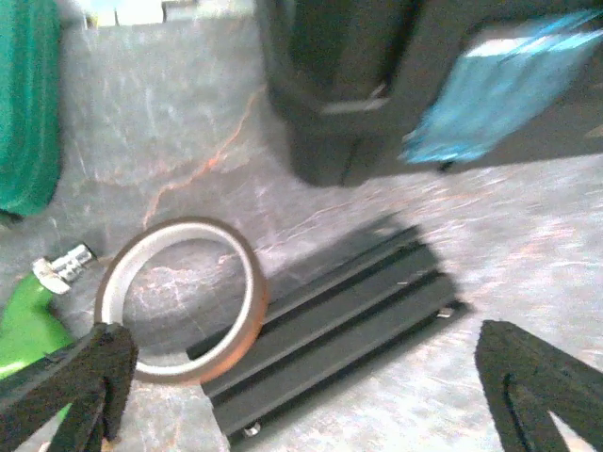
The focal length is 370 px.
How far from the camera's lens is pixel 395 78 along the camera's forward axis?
0.132 metres

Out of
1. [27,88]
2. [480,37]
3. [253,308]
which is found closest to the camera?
[480,37]

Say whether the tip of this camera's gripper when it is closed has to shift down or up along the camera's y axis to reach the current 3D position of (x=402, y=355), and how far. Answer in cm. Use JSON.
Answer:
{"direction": "down", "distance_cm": 3.7}

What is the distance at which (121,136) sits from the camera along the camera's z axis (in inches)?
9.77

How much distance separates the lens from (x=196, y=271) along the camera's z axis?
22.3cm

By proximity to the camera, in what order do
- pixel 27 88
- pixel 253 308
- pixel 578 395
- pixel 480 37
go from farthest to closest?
pixel 27 88, pixel 253 308, pixel 480 37, pixel 578 395

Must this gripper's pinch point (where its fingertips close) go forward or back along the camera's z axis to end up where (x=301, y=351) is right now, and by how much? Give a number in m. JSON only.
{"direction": "forward", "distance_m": 0.099}

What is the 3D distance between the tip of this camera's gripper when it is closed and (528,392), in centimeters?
4.9

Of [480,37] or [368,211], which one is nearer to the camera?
[480,37]

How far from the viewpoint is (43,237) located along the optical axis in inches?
8.85

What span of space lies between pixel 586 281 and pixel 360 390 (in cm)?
16.2

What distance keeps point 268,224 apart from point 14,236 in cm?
15.6

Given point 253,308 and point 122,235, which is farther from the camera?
point 122,235

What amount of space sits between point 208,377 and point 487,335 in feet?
0.435

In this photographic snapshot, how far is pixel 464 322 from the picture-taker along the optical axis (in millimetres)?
221

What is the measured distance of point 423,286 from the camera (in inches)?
8.25

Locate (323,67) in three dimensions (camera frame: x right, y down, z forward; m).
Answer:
(0.006, -0.059, 0.132)

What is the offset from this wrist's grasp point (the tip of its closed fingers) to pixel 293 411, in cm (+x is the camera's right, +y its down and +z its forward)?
(-0.8, 6.1, 9.6)

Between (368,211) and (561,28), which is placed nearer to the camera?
(561,28)

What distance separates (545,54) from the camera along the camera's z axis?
12.9cm

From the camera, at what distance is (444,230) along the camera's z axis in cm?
23.8

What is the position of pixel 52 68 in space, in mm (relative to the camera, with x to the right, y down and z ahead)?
(-174, -110, 247)

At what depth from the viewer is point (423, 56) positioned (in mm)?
123

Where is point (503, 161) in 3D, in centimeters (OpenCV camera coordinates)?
(13.4, -4.7, 24.9)

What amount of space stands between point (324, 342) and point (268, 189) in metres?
0.103

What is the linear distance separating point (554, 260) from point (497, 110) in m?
0.132
